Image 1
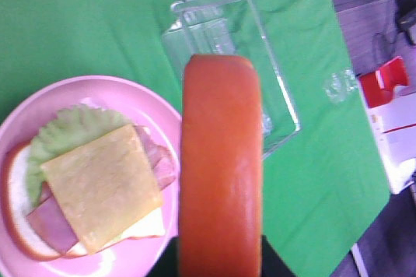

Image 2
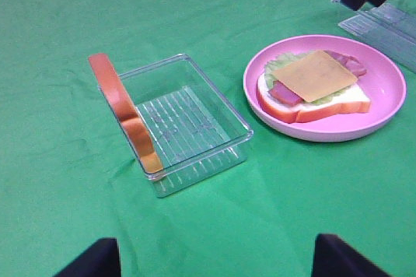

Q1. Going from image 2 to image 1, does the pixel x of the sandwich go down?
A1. Yes

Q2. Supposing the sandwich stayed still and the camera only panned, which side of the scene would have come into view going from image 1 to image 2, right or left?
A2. Left

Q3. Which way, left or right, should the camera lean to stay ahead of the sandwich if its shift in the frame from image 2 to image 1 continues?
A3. Left

